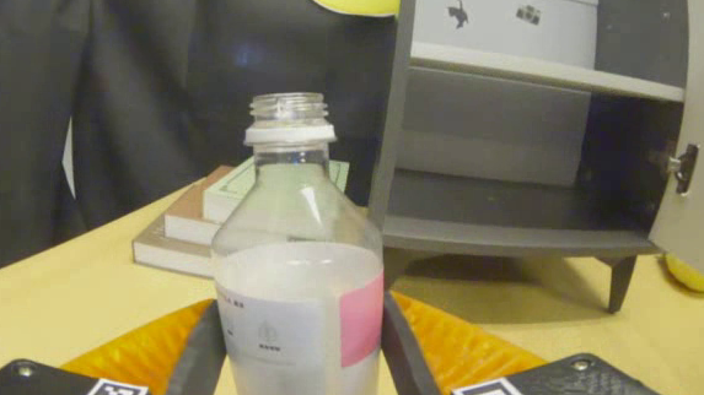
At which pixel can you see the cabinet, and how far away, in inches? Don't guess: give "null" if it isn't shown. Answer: (x=528, y=66), 14 in
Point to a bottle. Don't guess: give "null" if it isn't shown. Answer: (x=297, y=298)
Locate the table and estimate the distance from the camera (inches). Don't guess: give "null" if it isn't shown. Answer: (x=36, y=298), 14 in
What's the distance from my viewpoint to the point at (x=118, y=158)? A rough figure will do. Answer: 37 in
